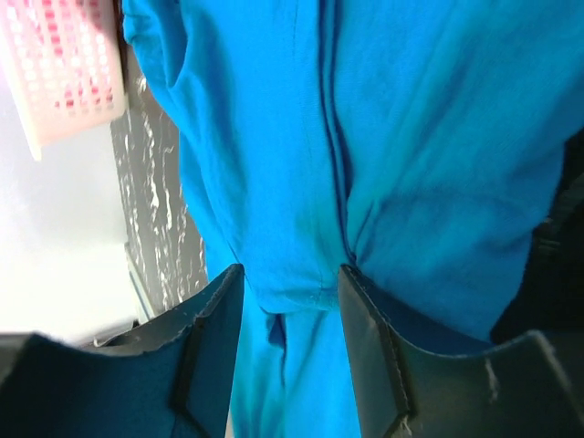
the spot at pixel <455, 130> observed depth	4 inches
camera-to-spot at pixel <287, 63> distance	5 inches
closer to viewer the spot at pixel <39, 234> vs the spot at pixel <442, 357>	the spot at pixel <442, 357>
